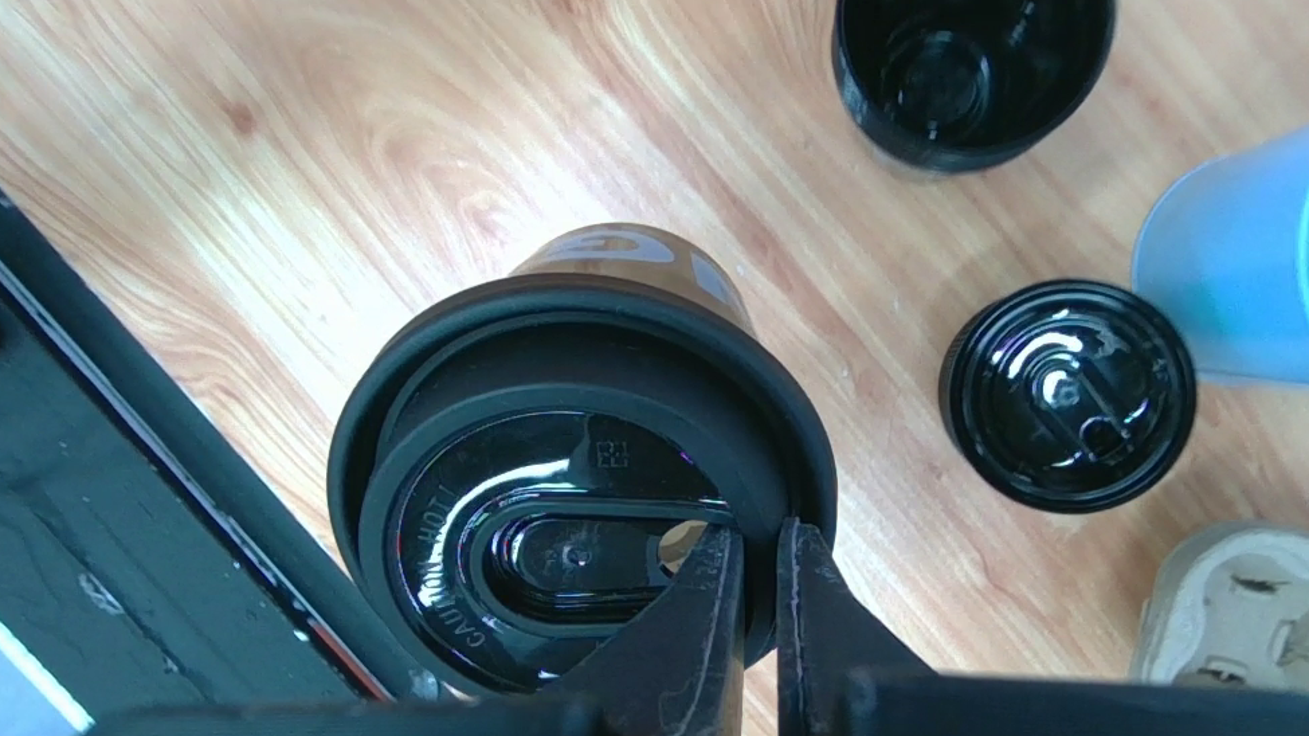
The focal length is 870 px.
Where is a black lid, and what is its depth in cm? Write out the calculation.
Pixel: (1068, 375)
Endpoints: (941, 396), (1195, 396)
Size in the image = 1195 - 941 = 254 px
Physical size: about 9.2 cm
Distance from the camera = focal length * physical size / size in the image = 870 * 9.2 / 254 = 31.5 cm
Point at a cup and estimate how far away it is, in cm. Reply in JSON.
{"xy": [972, 39], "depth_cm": 35.4}
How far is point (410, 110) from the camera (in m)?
0.408
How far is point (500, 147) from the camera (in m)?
0.408
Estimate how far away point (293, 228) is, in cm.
41.8
